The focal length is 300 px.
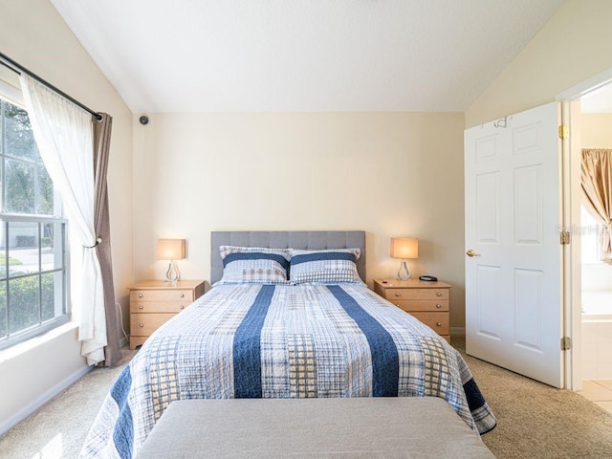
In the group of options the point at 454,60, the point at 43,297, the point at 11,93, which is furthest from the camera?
the point at 454,60

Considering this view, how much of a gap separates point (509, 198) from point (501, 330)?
1.12 m

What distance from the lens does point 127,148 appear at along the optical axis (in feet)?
10.3

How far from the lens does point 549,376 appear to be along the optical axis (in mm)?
2209

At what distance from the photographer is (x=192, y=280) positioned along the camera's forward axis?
10.5 feet

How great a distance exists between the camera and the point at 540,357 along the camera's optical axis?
7.42 feet

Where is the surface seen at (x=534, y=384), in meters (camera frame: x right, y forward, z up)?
(1.72, 2.23, -1.17)

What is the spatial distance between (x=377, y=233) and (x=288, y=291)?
4.51 feet

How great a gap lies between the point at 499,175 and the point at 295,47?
2.06 m

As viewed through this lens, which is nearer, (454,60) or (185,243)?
(454,60)

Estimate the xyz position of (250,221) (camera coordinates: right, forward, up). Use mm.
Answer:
(-619, 3270, 90)

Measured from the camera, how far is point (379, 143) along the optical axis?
10.9 feet

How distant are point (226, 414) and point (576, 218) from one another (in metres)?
2.60

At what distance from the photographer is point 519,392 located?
83.5 inches

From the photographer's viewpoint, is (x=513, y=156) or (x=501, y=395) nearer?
(x=501, y=395)

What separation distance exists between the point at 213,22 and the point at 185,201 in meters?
1.72

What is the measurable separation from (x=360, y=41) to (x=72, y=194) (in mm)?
2543

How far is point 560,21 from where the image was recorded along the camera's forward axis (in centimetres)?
221

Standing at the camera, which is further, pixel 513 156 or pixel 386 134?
pixel 386 134

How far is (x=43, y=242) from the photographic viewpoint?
7.16 ft

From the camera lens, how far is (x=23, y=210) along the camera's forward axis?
6.58 ft

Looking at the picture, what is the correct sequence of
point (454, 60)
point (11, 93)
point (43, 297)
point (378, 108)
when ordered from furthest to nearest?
point (378, 108) → point (454, 60) → point (43, 297) → point (11, 93)

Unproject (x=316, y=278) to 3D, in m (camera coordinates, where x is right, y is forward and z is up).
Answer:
(0.09, 2.75, -0.46)
